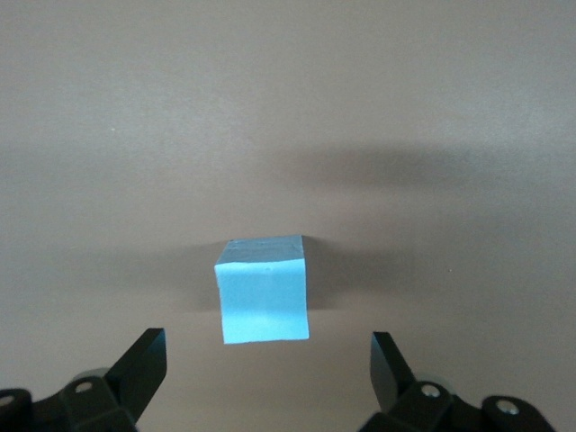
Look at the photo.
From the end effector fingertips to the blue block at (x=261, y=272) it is 7.4 centimetres.
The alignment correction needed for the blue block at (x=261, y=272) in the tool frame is 0.9 centimetres left and 2.1 centimetres up.
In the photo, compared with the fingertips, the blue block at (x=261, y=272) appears higher.
